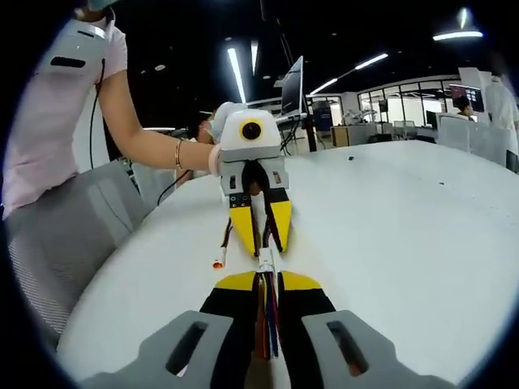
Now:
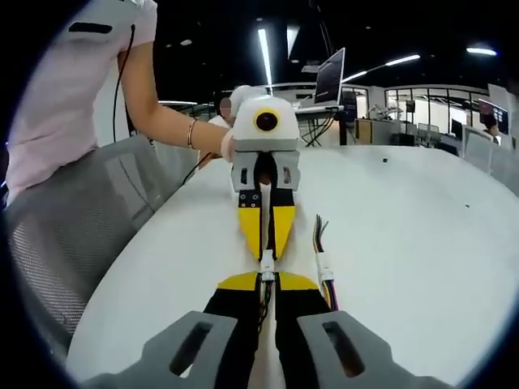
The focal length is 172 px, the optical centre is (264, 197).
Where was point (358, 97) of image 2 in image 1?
[332, 105]
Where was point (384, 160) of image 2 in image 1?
[351, 158]
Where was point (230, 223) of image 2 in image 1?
[192, 232]
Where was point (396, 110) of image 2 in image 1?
[370, 112]
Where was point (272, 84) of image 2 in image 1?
[247, 103]
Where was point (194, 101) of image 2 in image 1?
[172, 127]
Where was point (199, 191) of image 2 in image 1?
[171, 210]
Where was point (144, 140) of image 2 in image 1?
[119, 166]
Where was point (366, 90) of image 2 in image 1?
[339, 97]
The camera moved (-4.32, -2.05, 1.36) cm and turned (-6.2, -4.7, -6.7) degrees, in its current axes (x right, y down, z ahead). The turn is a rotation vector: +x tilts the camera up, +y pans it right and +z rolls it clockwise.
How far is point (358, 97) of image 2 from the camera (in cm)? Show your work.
In image 1: (332, 105)
Lens distortion: too large to triangulate
Estimated depth ≈ 440.2 cm
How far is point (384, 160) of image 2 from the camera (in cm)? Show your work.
In image 1: (351, 158)
Lens distortion: too large to triangulate
Estimated depth ≈ 38.8 cm
